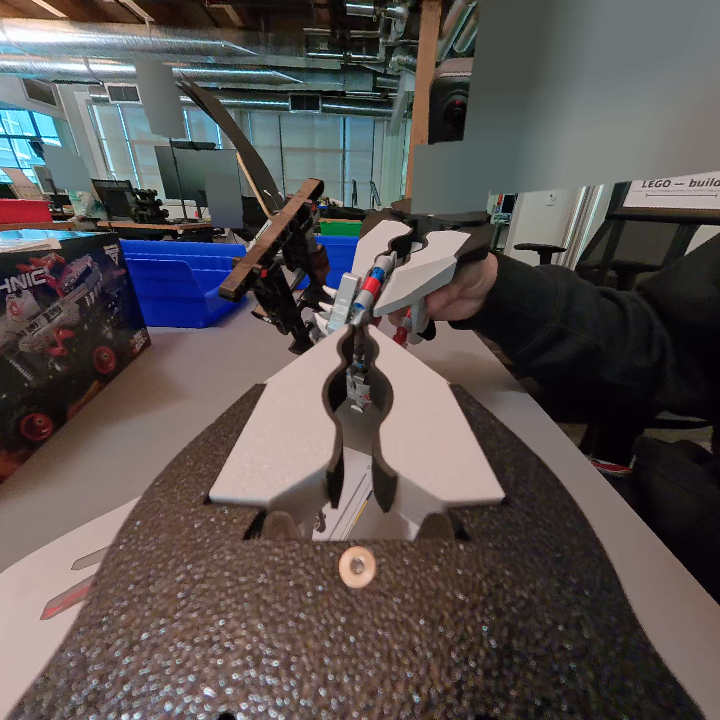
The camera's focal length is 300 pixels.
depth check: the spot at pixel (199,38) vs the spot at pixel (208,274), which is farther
the spot at pixel (199,38)
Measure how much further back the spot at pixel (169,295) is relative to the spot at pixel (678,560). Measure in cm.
roughly 24.8 cm
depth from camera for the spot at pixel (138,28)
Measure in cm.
roughly 409.5 cm
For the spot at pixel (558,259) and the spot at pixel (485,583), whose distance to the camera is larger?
the spot at pixel (558,259)
